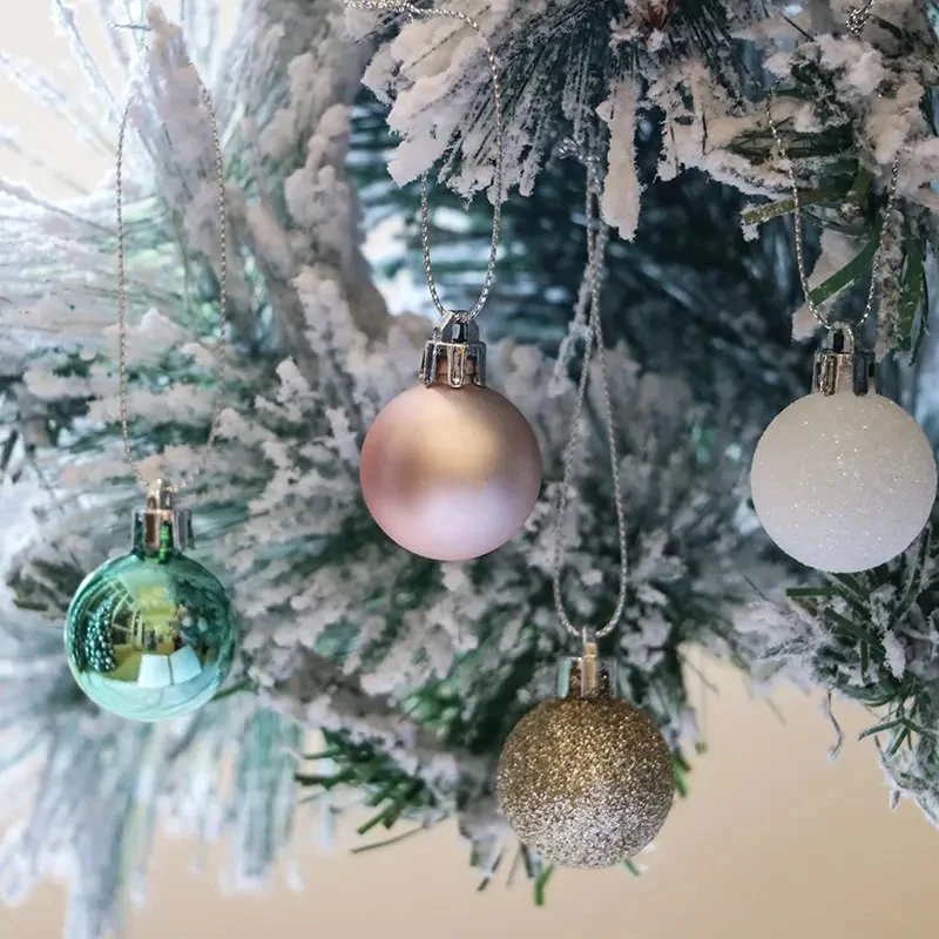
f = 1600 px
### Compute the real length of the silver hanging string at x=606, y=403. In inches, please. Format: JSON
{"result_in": 3.2}

